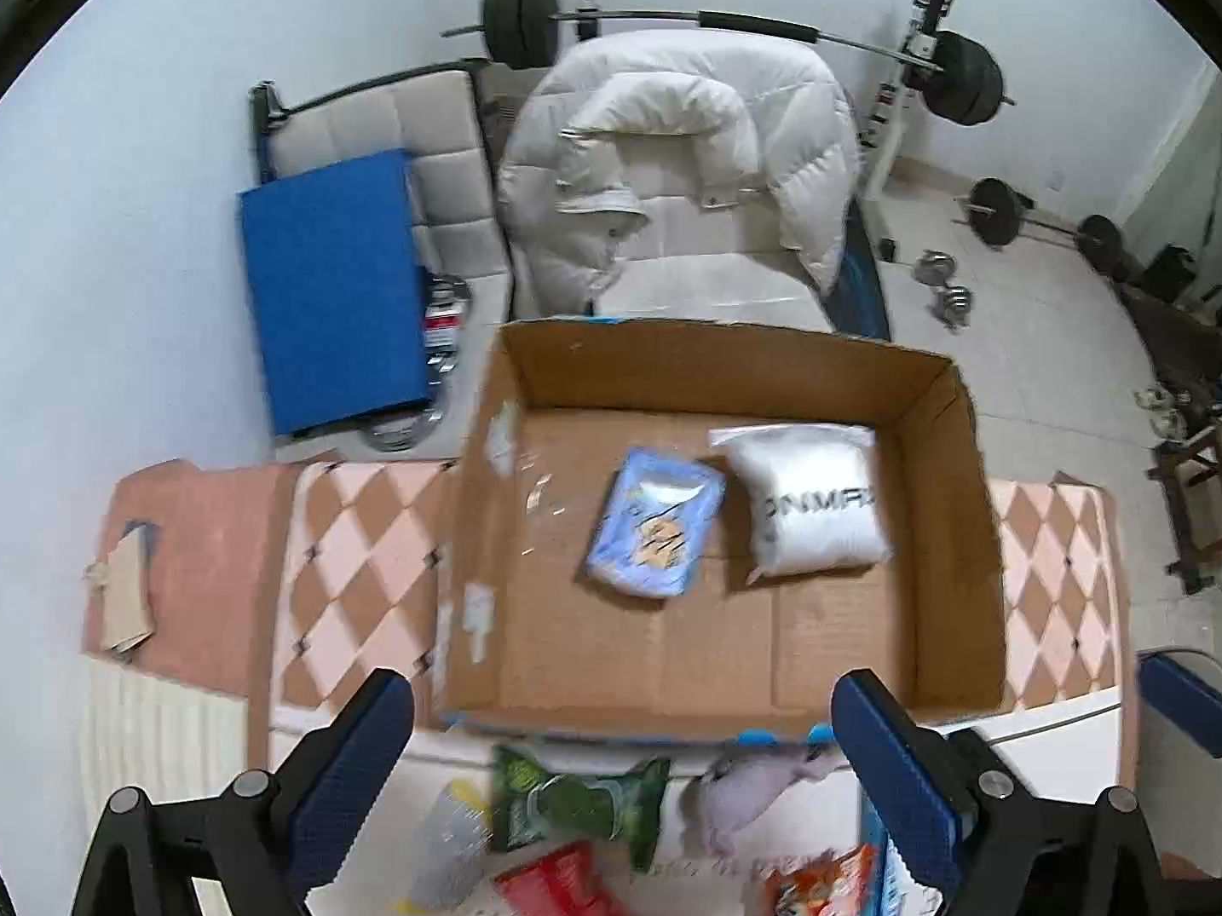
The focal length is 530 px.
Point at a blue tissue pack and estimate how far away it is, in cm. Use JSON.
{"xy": [655, 522], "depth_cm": 36.6}
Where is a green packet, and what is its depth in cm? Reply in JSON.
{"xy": [579, 808], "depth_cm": 29.9}
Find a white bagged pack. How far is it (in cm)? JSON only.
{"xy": [817, 501], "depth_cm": 34.0}
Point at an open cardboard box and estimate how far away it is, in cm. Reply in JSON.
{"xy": [949, 556], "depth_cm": 32.2}
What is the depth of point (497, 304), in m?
0.85
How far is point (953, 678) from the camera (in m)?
0.30
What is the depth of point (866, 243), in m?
1.30
